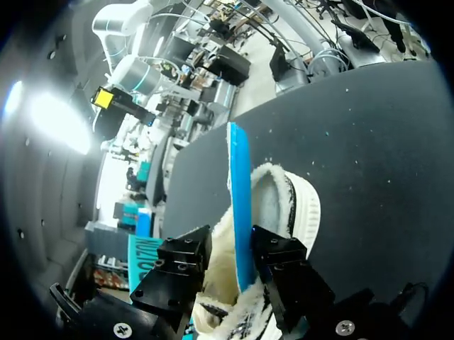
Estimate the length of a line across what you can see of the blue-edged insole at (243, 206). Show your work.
Physical size: about 1.3 cm
Opposite edges: (232, 207), (251, 206)
Apparent size = sqrt((251 - 232)^2 + (207 - 206)^2) = 19 px
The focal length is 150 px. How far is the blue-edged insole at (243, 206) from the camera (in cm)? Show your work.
Distance = focal length * physical size / apparent size = 150 * 1.3 / 19 = 10.3 cm
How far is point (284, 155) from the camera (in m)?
0.181
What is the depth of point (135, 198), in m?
3.434
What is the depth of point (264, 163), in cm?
20.5
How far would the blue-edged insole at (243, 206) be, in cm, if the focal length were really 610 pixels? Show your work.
Distance = focal length * physical size / apparent size = 610 * 1.3 / 19 = 41.7 cm
